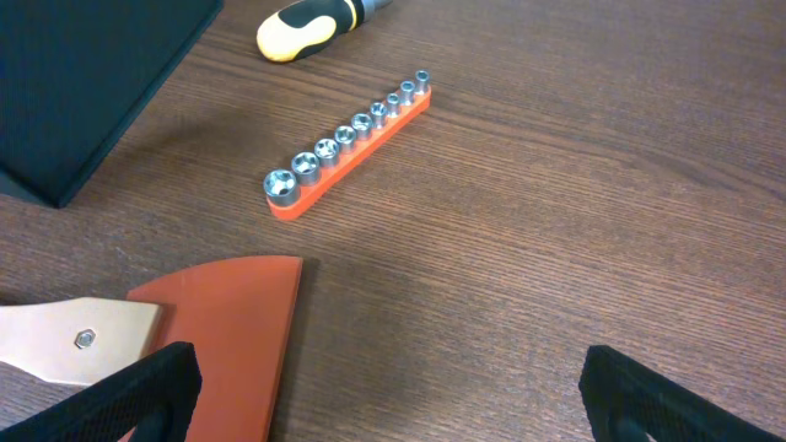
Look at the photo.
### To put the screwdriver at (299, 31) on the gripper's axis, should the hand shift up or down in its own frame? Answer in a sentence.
It's up.

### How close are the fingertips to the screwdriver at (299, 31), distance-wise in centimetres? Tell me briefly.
My estimate: 21.2 cm.

